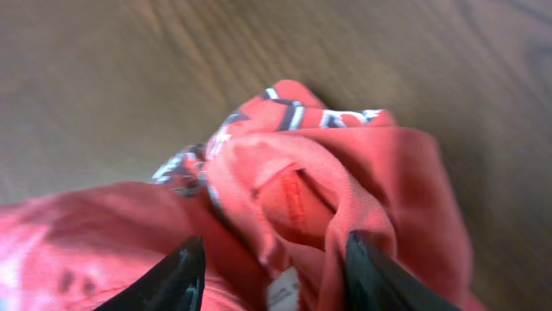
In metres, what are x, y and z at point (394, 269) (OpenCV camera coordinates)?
(0.030, 0.028, 0.068)

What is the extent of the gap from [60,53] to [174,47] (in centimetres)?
9.7

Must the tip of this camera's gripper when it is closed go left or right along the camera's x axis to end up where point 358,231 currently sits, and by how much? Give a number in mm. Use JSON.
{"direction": "right", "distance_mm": 29}

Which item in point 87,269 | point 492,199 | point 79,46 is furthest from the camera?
point 79,46

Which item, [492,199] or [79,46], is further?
[79,46]

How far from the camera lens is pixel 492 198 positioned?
21.8 centimetres

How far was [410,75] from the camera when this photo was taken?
240 millimetres

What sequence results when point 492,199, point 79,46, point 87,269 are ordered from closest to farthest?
point 87,269, point 492,199, point 79,46

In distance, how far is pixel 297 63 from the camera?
0.24 m

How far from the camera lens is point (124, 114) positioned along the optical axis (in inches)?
8.91

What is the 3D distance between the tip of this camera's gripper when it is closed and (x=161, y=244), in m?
0.04

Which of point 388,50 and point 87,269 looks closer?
point 87,269

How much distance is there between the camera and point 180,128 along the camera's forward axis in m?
0.23

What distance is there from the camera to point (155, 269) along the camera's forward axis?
0.07 metres

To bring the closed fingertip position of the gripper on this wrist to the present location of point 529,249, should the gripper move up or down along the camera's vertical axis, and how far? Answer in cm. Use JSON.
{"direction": "down", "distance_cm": 3.7}

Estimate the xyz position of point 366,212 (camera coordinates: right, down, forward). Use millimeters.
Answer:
(31, 19, 93)

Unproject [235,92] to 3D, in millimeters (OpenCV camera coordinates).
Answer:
(-32, -52, 233)

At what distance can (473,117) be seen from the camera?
0.762ft

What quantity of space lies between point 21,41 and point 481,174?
40.0 cm

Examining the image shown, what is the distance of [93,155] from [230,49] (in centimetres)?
14.1

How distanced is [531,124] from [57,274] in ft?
1.06

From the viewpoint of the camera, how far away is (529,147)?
0.747ft

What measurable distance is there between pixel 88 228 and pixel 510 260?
272 mm

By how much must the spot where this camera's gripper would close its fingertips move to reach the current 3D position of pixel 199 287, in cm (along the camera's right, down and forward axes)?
(-2.3, 0.7, -0.7)

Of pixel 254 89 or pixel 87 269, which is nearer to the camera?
pixel 87 269

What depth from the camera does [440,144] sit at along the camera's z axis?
22.6cm

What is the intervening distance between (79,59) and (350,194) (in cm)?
25.6
